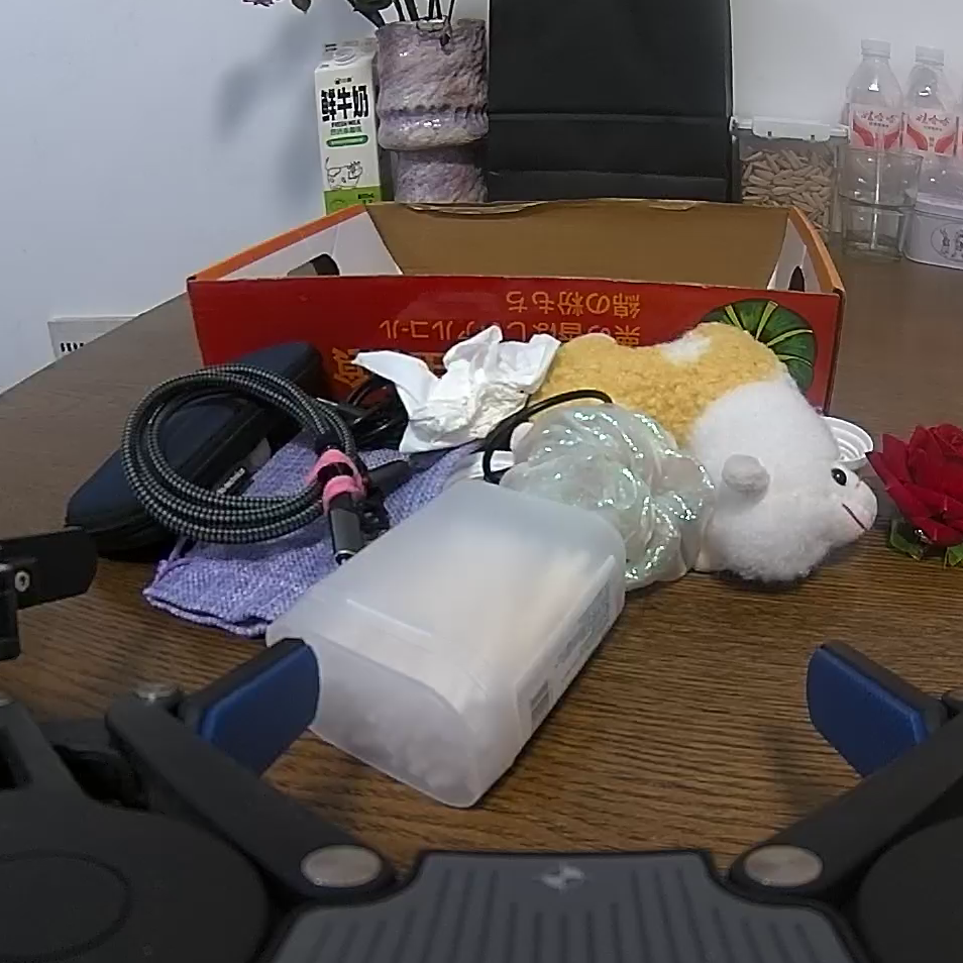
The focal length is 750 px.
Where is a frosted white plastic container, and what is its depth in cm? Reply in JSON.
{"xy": [449, 639], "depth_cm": 16.3}
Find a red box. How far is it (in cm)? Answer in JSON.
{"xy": [415, 279], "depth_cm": 33.2}
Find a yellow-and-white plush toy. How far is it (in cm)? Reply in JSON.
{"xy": [729, 402], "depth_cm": 26.0}
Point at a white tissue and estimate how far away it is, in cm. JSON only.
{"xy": [494, 375], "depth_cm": 28.8}
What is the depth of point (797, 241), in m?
0.449
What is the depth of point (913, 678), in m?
0.203
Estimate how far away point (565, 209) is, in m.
0.529
